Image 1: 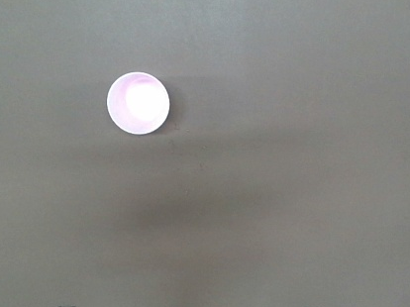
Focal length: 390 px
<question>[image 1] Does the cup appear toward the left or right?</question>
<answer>left</answer>
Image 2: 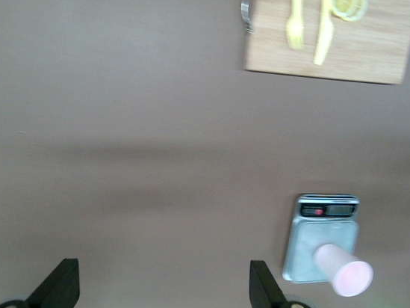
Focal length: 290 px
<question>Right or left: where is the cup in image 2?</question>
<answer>right</answer>
